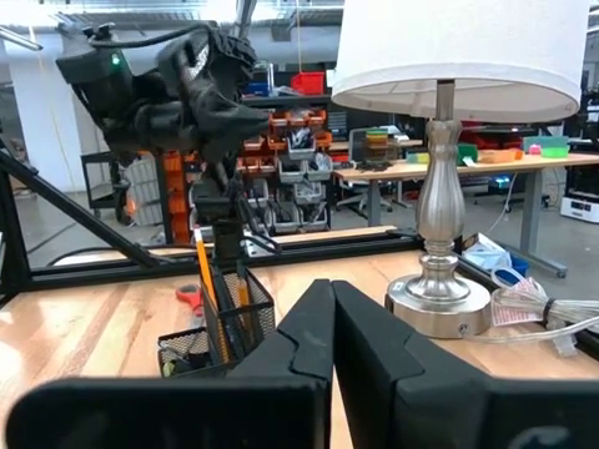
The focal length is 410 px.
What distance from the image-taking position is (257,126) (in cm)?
44.2

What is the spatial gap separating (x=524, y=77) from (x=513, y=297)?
0.258 m

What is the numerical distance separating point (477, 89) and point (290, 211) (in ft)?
6.201

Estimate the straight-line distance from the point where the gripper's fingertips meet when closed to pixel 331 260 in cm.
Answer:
63.4

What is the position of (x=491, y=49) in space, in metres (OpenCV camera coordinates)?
(0.180, -0.164, 0.380)

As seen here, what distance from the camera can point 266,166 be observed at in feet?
7.413

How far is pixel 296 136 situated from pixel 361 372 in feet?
7.241

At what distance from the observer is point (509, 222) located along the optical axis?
3.666 metres

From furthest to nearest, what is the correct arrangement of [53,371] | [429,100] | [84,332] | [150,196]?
[150,196] → [429,100] → [84,332] → [53,371]

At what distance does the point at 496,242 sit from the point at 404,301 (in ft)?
10.106

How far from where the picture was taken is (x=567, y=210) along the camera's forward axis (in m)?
3.804

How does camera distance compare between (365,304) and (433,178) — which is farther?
(433,178)

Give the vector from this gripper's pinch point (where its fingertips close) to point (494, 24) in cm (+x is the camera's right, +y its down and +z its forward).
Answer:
(17.5, -20.8, 27.1)

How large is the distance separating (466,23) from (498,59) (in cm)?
4.6

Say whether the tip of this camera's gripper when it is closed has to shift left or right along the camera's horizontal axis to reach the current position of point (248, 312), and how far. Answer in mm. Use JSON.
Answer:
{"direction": "left", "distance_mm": 53}

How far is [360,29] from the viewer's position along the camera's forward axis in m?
0.450

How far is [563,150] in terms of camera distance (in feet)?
8.763

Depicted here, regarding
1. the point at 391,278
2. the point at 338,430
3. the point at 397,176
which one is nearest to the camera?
the point at 338,430

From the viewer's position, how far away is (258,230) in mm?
764

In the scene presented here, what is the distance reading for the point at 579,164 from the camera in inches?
100.36

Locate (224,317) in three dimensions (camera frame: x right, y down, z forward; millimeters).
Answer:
(-66, 82, 351)

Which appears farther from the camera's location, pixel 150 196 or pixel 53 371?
pixel 150 196

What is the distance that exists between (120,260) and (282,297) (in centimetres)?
33.1

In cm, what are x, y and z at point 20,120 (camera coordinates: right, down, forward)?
(-337.5, -125.8, 477.1)

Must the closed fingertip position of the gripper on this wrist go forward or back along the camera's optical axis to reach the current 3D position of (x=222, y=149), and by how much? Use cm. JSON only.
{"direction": "forward", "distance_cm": 35.5}

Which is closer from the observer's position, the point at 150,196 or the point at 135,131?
the point at 135,131

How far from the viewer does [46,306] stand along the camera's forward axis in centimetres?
60.5
